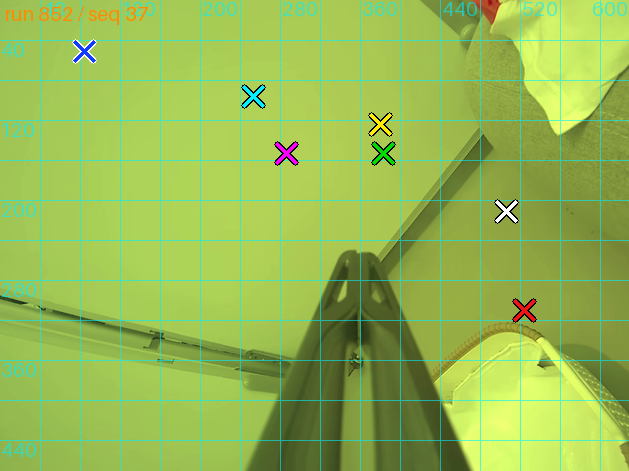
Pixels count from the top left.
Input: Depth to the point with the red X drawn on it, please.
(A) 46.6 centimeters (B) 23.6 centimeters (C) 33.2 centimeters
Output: A
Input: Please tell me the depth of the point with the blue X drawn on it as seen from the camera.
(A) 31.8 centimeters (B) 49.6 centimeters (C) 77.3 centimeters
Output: B
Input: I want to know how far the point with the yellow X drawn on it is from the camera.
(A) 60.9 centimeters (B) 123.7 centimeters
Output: A
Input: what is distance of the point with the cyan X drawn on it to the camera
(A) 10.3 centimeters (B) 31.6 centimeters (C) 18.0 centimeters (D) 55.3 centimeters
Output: D
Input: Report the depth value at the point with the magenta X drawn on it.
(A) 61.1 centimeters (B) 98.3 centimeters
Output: A
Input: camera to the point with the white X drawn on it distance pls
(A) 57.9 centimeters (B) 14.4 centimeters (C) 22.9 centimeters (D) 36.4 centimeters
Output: A
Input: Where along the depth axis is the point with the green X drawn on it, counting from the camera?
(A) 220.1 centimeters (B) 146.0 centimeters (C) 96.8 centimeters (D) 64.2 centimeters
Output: D
